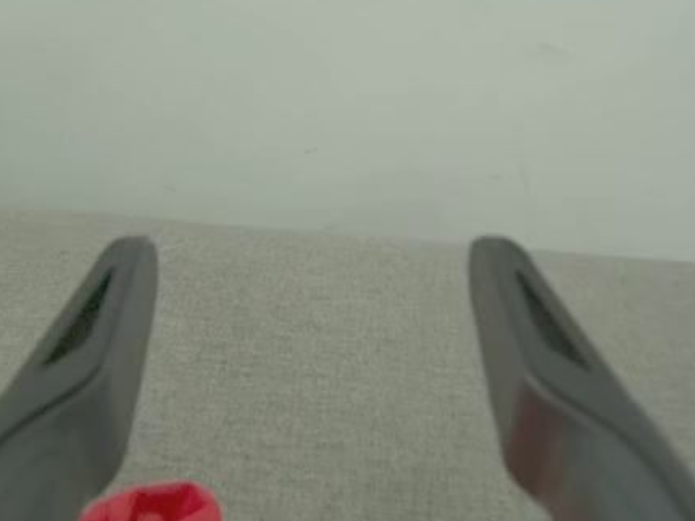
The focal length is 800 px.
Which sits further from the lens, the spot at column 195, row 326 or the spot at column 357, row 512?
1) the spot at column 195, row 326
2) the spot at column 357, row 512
1
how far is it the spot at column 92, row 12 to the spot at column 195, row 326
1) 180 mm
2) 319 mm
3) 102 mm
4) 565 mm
2
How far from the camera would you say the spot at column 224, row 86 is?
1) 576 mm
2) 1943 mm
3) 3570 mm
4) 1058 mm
1
